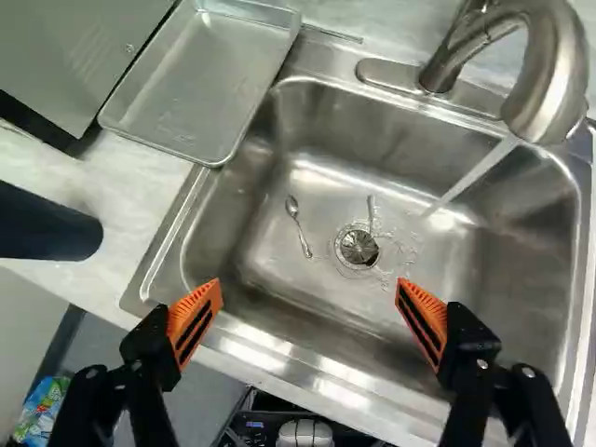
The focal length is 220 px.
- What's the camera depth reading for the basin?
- about 463 mm
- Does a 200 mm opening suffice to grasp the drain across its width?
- yes
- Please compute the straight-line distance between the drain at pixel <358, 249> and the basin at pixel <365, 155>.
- about 205 mm
